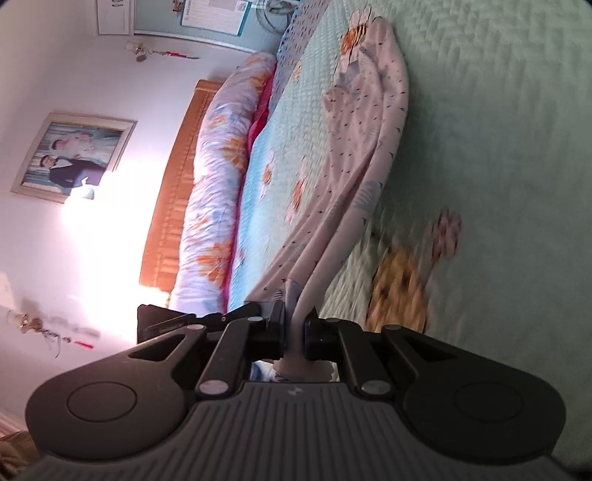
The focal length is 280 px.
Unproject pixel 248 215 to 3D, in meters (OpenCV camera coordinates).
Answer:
(-0.204, -0.115, 1.129)

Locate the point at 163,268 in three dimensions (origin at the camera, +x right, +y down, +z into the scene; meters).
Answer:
(-0.752, 0.143, 1.421)

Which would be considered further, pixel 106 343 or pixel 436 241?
pixel 106 343

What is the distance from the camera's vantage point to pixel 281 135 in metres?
0.863

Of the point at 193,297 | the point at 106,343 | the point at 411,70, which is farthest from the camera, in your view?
the point at 106,343

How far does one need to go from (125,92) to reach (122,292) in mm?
1593

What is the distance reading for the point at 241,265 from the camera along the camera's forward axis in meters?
1.070

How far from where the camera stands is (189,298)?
107.8 cm

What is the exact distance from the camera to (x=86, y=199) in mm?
1447

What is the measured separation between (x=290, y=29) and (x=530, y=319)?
1.798m

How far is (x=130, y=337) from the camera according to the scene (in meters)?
1.386

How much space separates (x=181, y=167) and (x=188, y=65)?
46.36 inches

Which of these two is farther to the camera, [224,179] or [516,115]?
[224,179]

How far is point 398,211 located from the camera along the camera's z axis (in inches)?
9.46

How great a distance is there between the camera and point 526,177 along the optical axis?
11.9cm

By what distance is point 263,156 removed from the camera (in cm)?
111.7

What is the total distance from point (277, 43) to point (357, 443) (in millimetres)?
2911

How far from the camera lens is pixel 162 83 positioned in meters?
1.825

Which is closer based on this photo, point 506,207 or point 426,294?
point 506,207

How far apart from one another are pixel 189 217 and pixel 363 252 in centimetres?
114.0

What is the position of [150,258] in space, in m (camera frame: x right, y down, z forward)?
(-0.835, 0.090, 1.411)

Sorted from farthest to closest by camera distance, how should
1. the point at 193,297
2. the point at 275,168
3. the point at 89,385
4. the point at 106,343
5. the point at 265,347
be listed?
the point at 106,343, the point at 193,297, the point at 275,168, the point at 265,347, the point at 89,385

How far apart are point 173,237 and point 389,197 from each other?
1458mm
